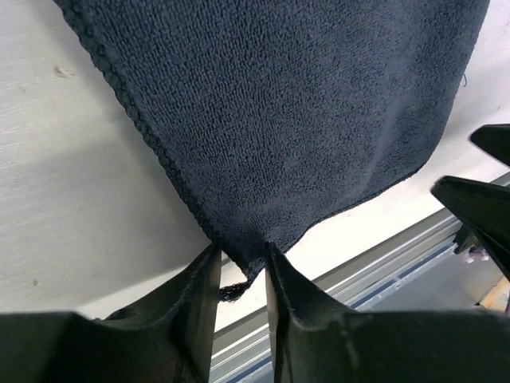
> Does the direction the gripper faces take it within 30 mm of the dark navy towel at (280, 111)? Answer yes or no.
No
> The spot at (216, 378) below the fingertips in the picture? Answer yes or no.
Yes
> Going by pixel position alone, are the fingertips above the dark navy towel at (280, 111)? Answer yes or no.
No
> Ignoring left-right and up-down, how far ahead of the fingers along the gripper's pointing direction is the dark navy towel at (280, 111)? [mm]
About 17 mm
